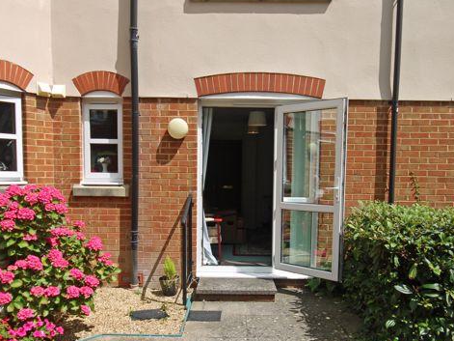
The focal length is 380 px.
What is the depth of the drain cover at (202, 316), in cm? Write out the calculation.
Endpoints: (187, 315), (221, 315)
True span ~ 36.8 cm
Span in the image = 221 - 187 = 34 px
Distance from the camera = focal length * true span / span in the image = 380 * 36.8 / 34 = 411.3 cm
